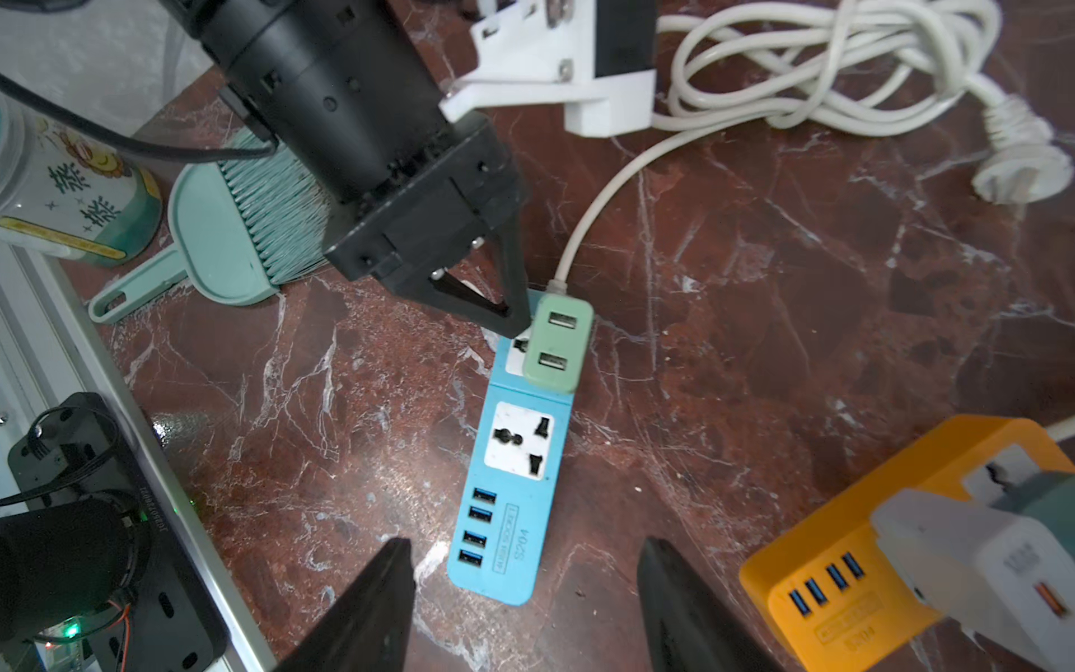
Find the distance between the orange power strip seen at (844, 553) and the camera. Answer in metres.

0.187 m

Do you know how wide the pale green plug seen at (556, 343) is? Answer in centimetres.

2.6 cm

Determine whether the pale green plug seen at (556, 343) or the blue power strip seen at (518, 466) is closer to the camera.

The pale green plug

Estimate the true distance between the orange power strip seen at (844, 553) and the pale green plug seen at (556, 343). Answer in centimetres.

17.5 cm

